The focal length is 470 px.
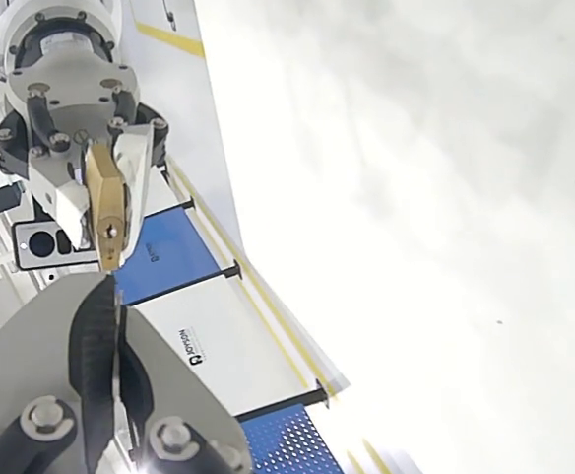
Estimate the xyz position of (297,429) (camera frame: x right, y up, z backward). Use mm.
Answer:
(80, -1022, -2559)

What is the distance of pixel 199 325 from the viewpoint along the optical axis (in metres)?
3.337

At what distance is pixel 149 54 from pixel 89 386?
4.807 metres

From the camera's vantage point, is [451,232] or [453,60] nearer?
[453,60]

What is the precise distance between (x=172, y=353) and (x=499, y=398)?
0.274 metres

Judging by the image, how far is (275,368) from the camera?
2.989m

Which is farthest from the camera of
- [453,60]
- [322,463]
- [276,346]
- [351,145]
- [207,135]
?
[207,135]

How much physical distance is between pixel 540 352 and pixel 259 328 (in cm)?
310.8

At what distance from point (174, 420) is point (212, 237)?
4335 millimetres

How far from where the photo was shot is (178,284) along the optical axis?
12.449ft

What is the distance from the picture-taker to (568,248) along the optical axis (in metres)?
0.252

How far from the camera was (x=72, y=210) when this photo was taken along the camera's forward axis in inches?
7.38

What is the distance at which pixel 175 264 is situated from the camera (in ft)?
13.233

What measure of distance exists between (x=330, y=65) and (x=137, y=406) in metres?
0.349

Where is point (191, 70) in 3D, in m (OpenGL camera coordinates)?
(-0.644, 1.142, -3.376)

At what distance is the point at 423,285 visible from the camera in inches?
14.42

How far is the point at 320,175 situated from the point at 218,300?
10.544ft

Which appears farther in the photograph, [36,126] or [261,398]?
[261,398]

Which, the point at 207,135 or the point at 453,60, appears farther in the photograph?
the point at 207,135

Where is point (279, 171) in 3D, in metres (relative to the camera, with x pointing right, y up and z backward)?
(-0.011, 0.072, -0.566)

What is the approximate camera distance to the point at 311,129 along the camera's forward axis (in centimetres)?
46.1

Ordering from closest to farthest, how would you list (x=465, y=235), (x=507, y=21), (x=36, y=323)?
(x=36, y=323)
(x=507, y=21)
(x=465, y=235)

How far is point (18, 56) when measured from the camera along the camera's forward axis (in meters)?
0.271
